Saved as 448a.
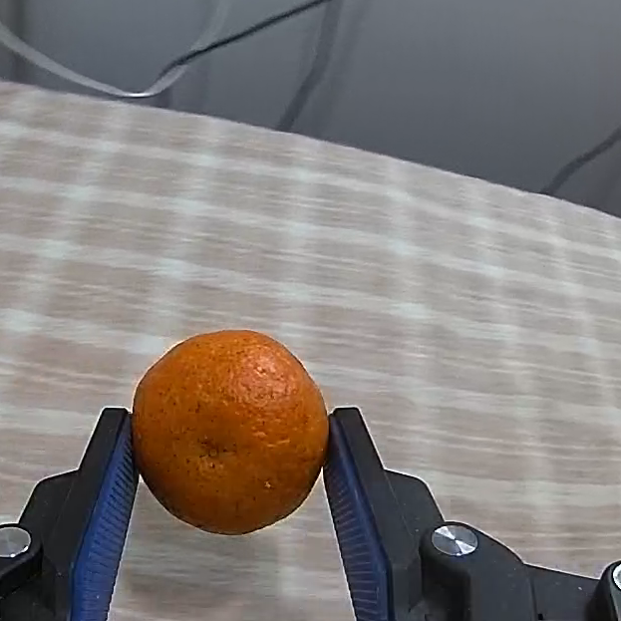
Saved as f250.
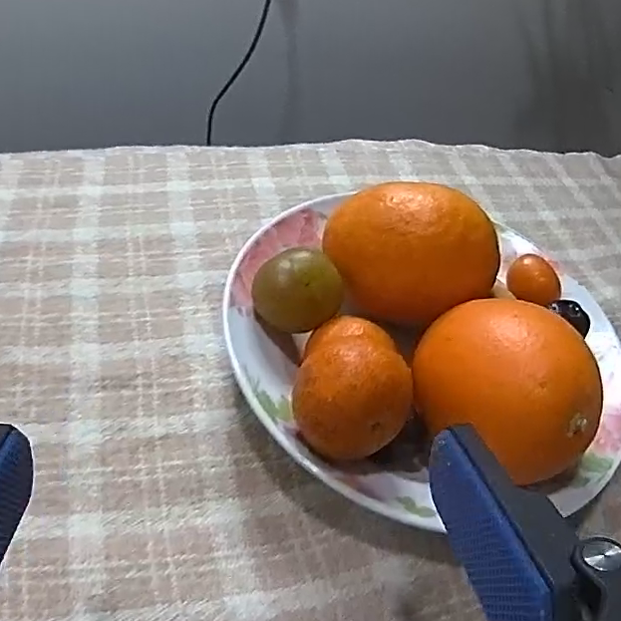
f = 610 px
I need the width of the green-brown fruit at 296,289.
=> Approximately 1.3 in
